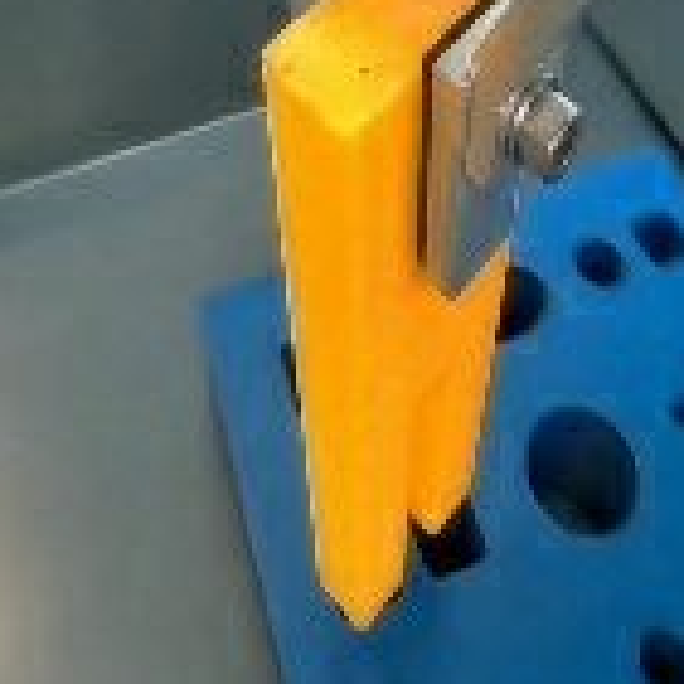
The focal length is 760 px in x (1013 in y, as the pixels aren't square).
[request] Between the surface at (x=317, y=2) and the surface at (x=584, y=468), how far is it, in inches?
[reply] 9.1 inches
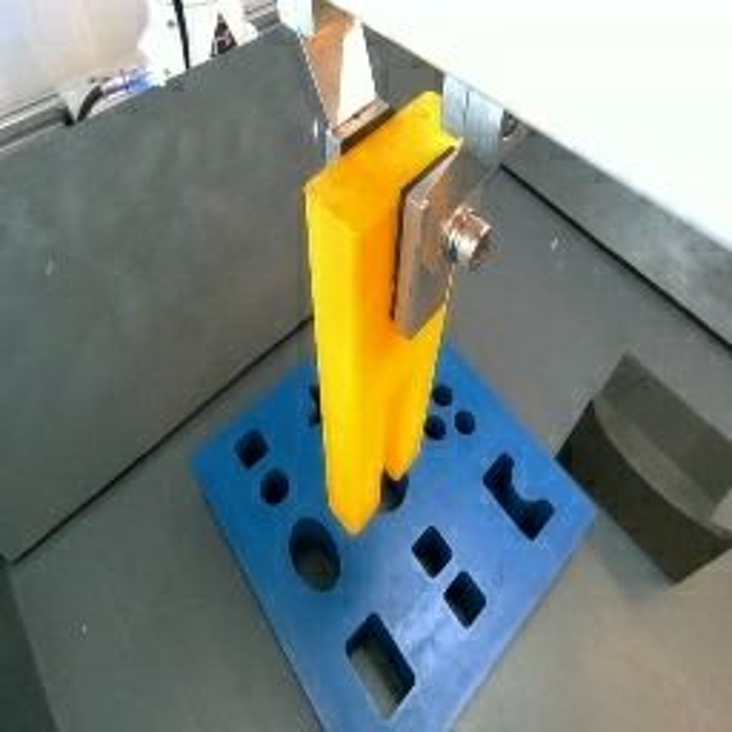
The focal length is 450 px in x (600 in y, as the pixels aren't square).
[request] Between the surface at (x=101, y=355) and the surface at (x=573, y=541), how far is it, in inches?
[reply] 15.5 inches
